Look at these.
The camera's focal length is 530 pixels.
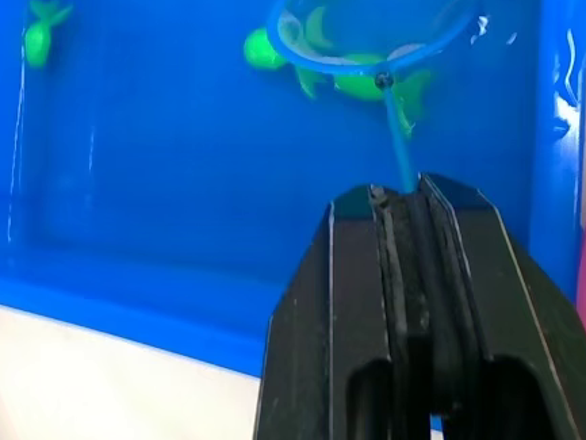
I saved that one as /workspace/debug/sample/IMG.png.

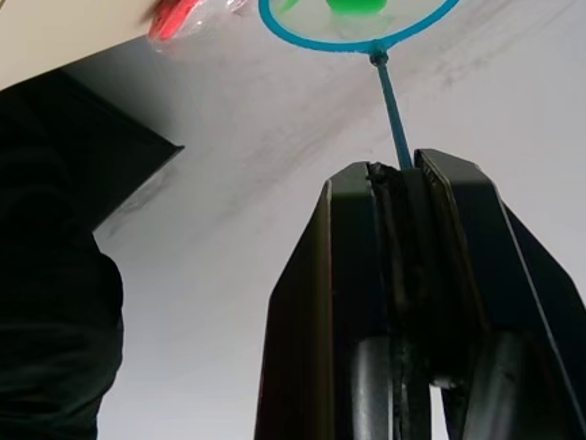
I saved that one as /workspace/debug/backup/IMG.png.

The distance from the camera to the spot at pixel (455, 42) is 76.2cm.
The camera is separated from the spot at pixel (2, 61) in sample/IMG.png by 25.5cm.
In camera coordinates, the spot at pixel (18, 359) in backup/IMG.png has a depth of 87.7cm.
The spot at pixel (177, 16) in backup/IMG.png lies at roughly 57.0cm from the camera.
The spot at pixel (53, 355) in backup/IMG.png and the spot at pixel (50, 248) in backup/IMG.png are 16.9cm apart.
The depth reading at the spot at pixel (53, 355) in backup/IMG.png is 88.4cm.
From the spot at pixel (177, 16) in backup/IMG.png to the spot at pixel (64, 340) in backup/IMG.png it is 56.6cm.
